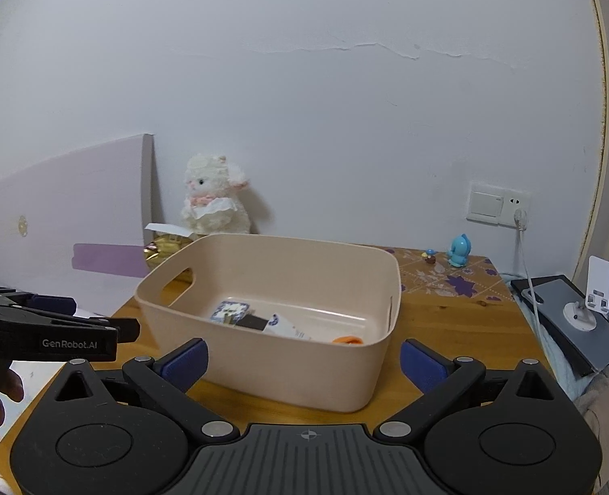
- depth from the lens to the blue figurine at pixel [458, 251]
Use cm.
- 59.0cm.
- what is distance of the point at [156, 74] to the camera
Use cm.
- 62.7cm.
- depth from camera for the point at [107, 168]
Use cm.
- 69.9cm.
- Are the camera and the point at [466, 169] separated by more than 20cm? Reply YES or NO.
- YES.
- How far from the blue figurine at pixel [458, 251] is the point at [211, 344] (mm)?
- 534mm.
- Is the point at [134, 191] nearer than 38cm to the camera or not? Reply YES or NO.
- NO.
